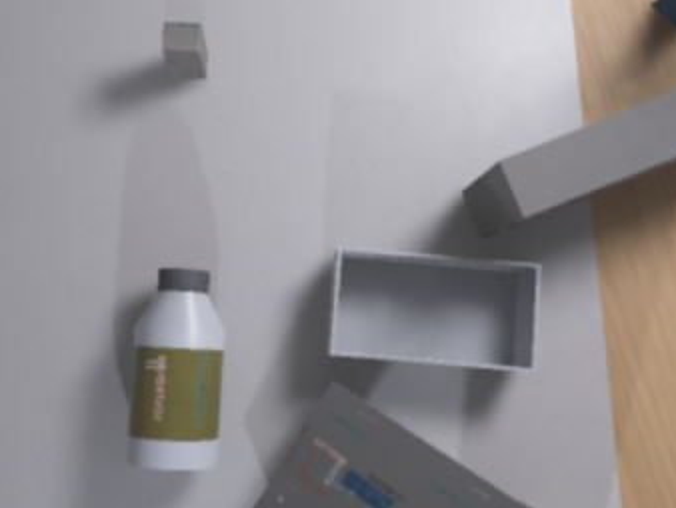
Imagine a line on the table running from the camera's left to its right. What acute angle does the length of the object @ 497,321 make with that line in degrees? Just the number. 4
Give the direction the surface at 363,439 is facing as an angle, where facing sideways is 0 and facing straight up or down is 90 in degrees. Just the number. 47
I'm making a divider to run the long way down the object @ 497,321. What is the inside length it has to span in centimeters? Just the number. 11
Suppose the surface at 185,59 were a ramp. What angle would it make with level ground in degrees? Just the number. 88
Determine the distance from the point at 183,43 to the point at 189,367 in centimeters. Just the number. 18
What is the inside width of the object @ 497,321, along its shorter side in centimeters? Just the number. 6
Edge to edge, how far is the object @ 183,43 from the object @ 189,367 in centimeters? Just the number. 12
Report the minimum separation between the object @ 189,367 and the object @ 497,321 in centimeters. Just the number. 6
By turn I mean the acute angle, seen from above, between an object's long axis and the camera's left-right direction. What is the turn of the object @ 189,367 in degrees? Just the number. 87
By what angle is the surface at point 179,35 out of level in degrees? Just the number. 0
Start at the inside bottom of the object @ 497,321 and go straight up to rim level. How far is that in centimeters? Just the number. 4
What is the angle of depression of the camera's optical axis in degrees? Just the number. 83
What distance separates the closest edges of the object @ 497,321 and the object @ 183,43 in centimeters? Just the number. 14
